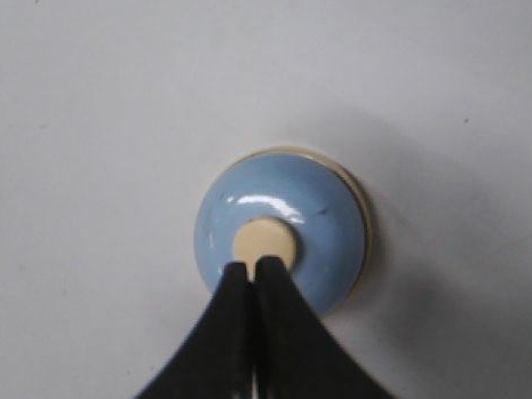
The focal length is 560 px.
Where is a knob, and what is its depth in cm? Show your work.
Position in the image: (264, 240)
Opposite edges: (233, 253), (295, 238)
Size in pixels = √((295 - 233)² + (253 - 238)²) = 64 px
Real size ≈ 2.0 cm
Distance from the camera = focal length × real size / size in pixels = 560 × 2.0 / 64 = 17.5 cm
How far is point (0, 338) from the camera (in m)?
0.237
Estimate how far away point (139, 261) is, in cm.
22.6
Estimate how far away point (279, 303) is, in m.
0.093
